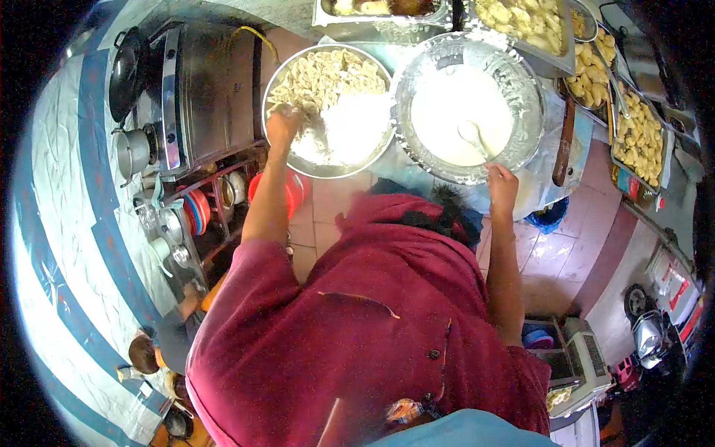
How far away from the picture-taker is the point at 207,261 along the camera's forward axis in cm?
109.4

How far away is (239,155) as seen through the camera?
1215mm

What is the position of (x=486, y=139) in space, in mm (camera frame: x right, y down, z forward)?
(441, -341, 675)

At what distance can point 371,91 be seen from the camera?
1.659 ft

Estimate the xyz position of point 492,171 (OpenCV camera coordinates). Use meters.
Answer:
(0.281, -0.138, 0.425)

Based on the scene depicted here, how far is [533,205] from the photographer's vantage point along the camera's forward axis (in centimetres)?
55.4

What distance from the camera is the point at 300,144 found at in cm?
64.0

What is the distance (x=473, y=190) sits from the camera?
62.1 centimetres

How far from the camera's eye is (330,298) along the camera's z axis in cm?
22.4

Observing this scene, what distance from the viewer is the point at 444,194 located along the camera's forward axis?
2.056 feet

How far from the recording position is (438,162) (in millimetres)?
528

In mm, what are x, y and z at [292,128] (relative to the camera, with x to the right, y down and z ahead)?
(-164, -250, 478)
